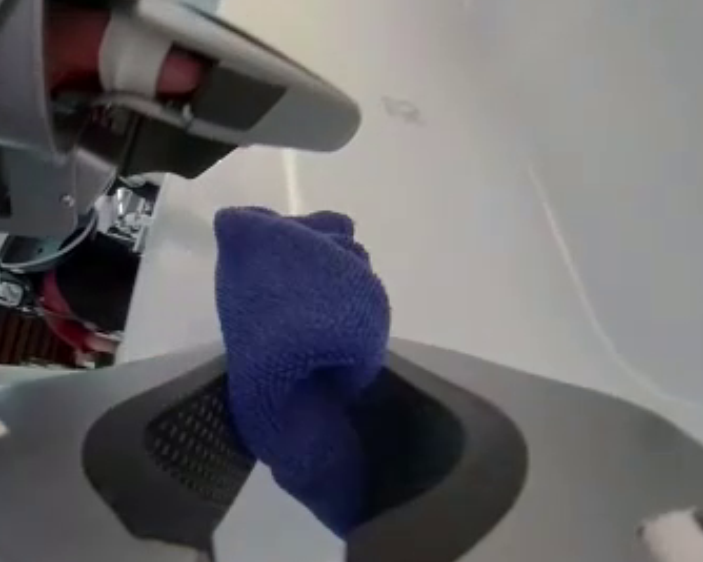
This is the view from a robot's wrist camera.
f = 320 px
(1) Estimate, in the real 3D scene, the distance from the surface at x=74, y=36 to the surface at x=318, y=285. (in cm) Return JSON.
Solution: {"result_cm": 10.8}
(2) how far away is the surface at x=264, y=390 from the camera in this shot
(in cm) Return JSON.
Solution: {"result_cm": 7.8}
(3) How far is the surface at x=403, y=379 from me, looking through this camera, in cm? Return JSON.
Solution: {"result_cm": 8.4}
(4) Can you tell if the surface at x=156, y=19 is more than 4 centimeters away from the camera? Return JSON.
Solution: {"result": true}
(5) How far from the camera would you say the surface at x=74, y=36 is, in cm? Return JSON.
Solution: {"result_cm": 5.7}
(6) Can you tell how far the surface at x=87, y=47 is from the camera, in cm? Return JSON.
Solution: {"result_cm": 6.0}
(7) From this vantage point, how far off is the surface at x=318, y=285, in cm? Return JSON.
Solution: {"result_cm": 8.0}
